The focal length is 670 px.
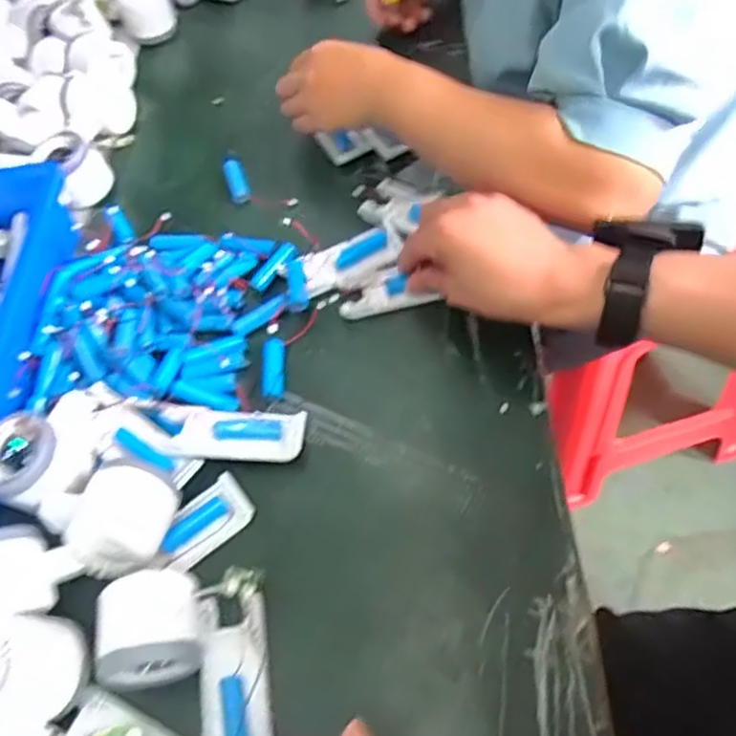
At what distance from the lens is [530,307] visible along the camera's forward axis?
43.5 centimetres

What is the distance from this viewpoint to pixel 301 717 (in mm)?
391

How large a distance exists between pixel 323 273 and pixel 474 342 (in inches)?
5.68

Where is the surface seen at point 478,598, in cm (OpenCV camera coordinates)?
(6.7, 14.0, 40.6)

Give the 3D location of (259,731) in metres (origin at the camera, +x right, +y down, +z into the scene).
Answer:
(-0.062, 0.209, 0.382)

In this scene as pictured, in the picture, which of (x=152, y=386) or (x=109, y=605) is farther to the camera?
(x=152, y=386)

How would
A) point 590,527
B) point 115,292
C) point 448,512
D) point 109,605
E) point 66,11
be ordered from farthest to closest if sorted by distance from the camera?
point 590,527 → point 66,11 → point 115,292 → point 448,512 → point 109,605

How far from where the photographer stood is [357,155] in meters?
0.66

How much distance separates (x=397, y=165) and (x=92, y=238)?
0.971 feet

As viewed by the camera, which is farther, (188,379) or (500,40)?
(500,40)

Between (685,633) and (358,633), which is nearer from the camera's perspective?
(358,633)

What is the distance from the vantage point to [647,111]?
1.462 ft

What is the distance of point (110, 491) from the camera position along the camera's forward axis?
0.46 m

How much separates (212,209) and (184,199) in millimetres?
38

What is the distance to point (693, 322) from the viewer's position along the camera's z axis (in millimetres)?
408

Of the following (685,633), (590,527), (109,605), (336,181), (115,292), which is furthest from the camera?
(590,527)

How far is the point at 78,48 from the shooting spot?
76.0 centimetres

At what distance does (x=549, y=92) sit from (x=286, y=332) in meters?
0.27

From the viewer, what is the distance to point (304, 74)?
0.60m

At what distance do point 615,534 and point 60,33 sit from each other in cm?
118.1

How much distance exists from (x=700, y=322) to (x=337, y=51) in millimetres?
378

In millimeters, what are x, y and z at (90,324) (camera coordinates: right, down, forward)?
(-223, -35, 536)

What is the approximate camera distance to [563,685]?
14.88 inches
